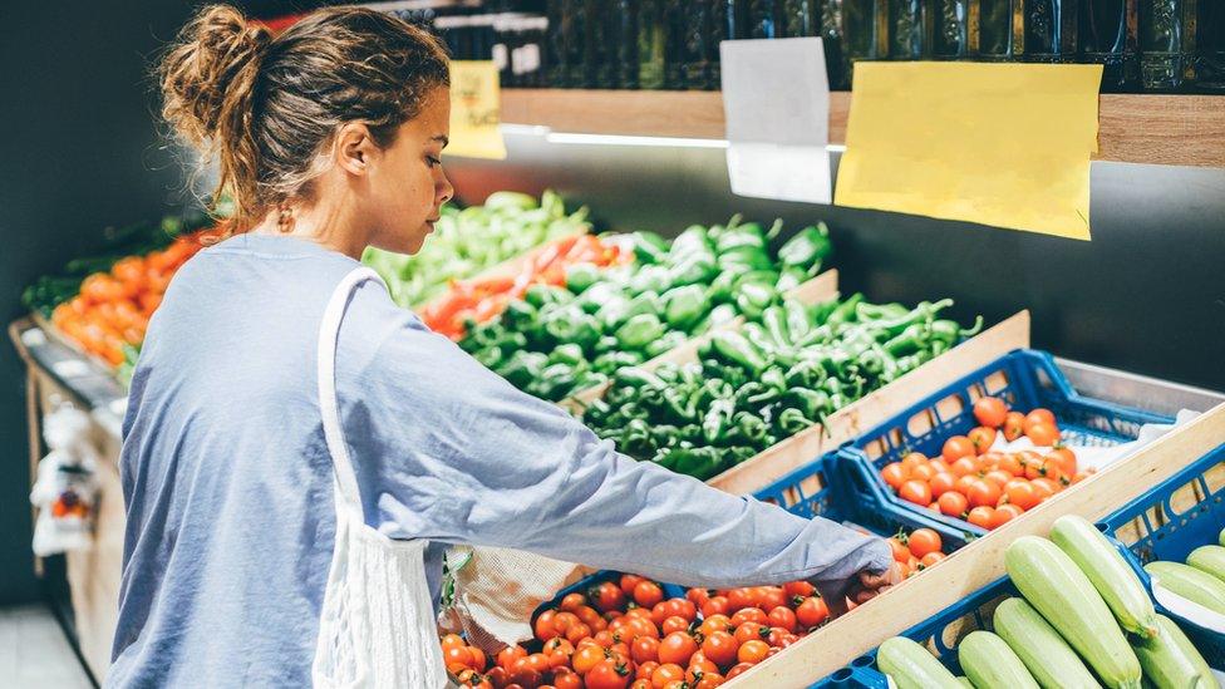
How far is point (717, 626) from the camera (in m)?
2.279
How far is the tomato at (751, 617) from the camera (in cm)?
230.5
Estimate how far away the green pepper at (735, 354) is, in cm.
327.7
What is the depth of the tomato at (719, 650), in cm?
220.3
